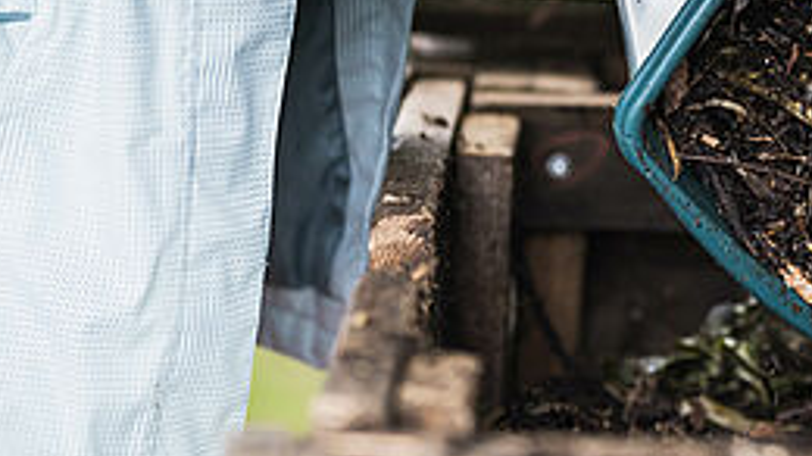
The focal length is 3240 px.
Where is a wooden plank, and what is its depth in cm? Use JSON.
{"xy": [395, 263], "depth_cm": 174.4}
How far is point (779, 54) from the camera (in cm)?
181.2
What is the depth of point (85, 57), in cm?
168.6
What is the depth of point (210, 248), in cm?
172.6
